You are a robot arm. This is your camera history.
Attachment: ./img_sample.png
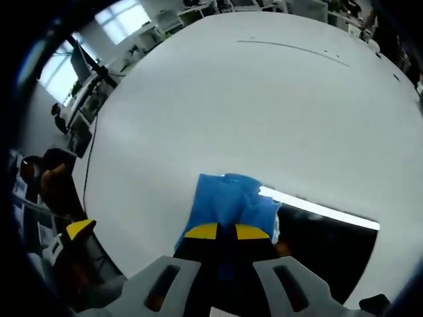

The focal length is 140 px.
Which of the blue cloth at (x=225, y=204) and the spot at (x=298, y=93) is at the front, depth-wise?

The blue cloth at (x=225, y=204)

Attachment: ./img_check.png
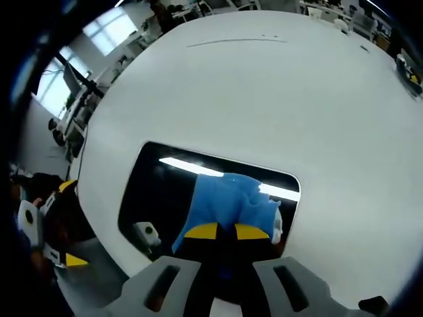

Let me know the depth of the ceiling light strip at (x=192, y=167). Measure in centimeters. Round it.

16 centimetres

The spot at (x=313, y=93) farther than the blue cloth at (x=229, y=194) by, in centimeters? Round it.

5 centimetres

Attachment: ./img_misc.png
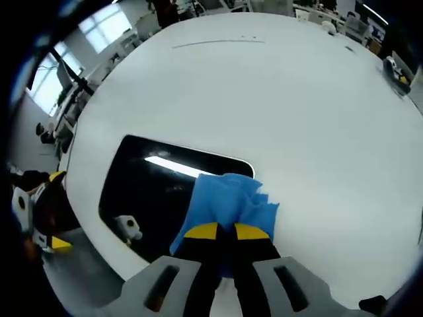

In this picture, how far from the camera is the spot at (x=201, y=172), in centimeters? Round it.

15 centimetres

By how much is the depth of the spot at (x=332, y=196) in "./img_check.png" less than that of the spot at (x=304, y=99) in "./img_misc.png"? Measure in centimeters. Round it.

6 centimetres

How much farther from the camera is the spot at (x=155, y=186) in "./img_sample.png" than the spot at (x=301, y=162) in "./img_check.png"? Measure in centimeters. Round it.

4 centimetres

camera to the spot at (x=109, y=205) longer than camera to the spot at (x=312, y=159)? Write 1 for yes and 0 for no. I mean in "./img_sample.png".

1

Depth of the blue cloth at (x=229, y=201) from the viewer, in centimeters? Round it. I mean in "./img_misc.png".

11 centimetres

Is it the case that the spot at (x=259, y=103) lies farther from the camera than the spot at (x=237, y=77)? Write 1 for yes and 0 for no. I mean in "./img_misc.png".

0

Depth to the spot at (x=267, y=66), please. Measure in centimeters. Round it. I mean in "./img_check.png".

20 centimetres

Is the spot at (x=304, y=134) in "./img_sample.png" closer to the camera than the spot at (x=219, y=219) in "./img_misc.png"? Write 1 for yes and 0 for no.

0

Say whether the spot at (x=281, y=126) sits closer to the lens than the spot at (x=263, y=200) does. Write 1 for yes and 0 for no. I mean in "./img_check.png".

0

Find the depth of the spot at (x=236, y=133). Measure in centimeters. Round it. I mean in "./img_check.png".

17 centimetres

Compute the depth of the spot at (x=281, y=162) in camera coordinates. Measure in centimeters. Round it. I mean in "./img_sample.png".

15 centimetres

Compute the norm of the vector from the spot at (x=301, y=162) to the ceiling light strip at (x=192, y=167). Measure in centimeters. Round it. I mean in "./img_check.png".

13 centimetres

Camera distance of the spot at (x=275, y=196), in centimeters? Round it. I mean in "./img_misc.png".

14 centimetres

